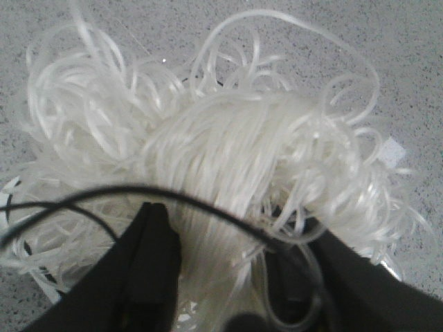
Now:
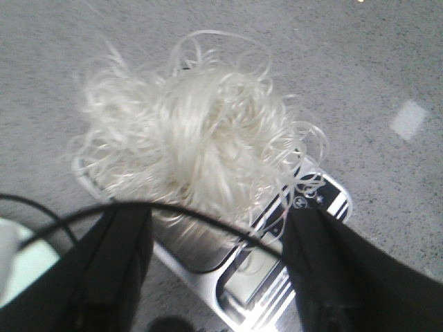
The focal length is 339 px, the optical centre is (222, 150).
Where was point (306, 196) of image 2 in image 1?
hidden
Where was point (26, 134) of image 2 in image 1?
out of view
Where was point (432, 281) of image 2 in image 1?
on the gripper
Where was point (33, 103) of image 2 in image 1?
out of view
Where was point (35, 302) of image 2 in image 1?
on the gripper
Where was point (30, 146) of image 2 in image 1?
out of view
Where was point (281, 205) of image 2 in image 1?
hidden
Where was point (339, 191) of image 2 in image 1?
hidden
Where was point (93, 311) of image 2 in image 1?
on the gripper
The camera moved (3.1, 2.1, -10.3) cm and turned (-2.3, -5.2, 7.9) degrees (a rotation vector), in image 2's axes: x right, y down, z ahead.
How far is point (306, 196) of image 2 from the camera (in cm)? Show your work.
Match in image 1: hidden, so can't triangulate
Depth by eye: about 29.4 cm
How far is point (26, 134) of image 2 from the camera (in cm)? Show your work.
Match in image 1: out of view, so can't triangulate
Depth by eye: about 31.2 cm
